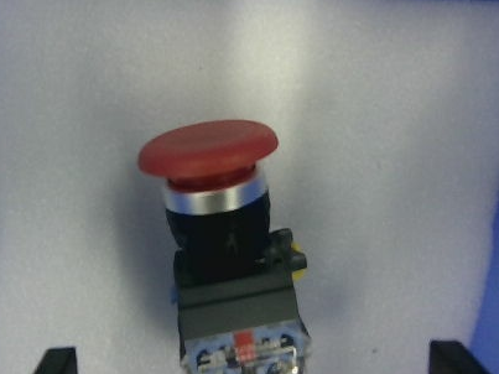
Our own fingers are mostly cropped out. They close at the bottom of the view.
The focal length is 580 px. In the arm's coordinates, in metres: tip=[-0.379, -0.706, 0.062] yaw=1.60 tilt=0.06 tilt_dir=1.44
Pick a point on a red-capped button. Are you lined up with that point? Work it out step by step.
Red-capped button: at (208, 155)
Going straight down, the gripper lands at: (249, 355)
Offset right in the picture ≈ -0.010 m
Offset up in the picture ≈ 0.057 m
Picture right, in the arm's axes = (cos(yaw), sin(yaw)) = (cos(1.60), sin(1.60)) = (-0.029, 1.000)
Picture up, in the arm's axes = (-sin(yaw), cos(yaw)) = (-1.000, -0.029)
Move = offset right · picture right + offset up · picture up = -0.010 · (-0.029, 1.000) + 0.057 · (-1.000, -0.029) = (-0.057, -0.012) m
New position = tip + move = (-0.379, -0.706) + (-0.057, -0.012) = (-0.436, -0.718) m
Length of the move = √((-0.057)² + (-0.012)²) = 0.058 m
Lined up (within 0.02 m)? 0.058 ≥ 0.02, so no
